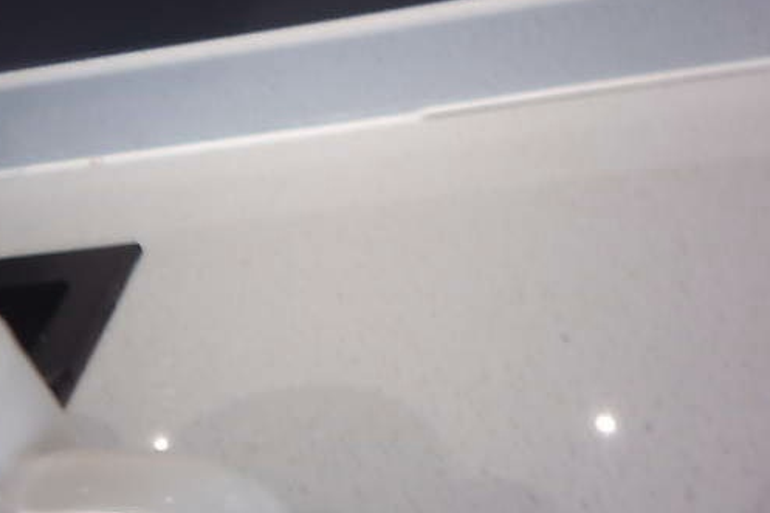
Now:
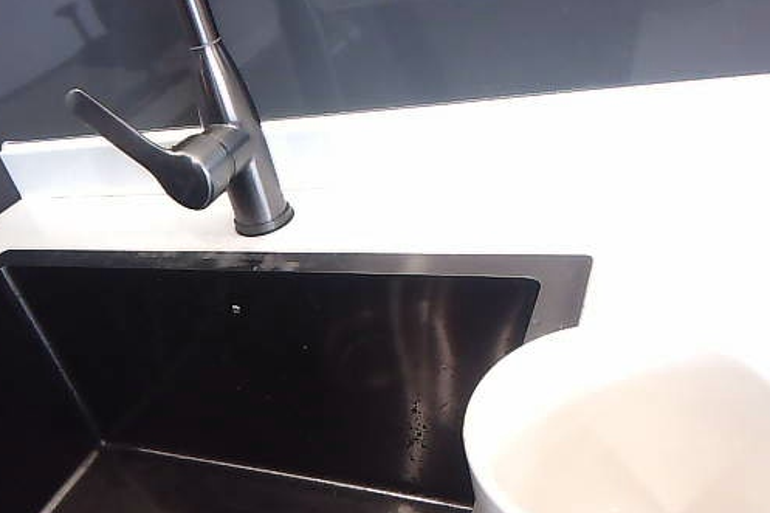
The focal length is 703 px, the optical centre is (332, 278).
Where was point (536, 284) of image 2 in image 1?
[65, 286]
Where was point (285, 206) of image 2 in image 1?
out of view
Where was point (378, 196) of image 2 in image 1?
out of view
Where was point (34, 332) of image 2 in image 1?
out of view
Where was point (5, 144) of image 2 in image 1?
out of view
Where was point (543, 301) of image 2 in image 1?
[65, 308]
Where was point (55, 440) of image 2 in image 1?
out of view
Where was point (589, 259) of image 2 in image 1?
[137, 248]
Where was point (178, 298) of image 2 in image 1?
out of view
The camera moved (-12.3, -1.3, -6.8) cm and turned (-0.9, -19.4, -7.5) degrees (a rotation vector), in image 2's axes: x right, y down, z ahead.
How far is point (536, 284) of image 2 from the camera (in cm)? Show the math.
Same point in image 1: (65, 286)
Lens distortion: small
With the camera's turn undone = (65, 286) rotated by (0.9, 19.4, 7.5) degrees = (316, 257)
Parallax in x = 316 − 536 = -220 px
Pixels from centre = 316 − 332 = -16 px
Depth = (focal length × move right − pixels from centre × move ahead) ÷ parallax = (703 × (-12.3) − (-16) × (-6.8)) ÷ (-220) = (-8646.9 − 108.8) ÷ (-220) = -8755.7 ÷ (-220) = 39.8 cm
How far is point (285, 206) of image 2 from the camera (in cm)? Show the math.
Same point in image 1: out of view, so can't triangulate
Depth by eye ≈ 55.6 cm
